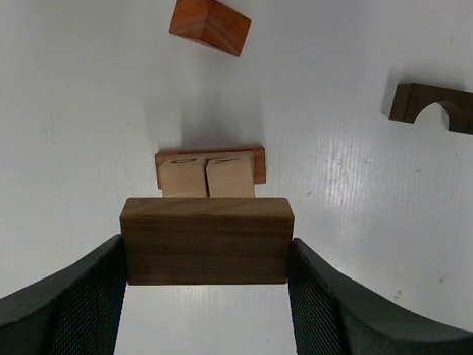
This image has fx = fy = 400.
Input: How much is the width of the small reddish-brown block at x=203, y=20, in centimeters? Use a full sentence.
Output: To grasp the small reddish-brown block at x=203, y=20, the gripper must open about 3.1cm.
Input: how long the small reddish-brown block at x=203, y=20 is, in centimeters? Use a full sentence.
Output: Lengthwise, the small reddish-brown block at x=203, y=20 comes in at around 5.7cm.
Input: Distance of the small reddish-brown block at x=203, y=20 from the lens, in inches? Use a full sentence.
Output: The depth of the small reddish-brown block at x=203, y=20 is 11.3in.
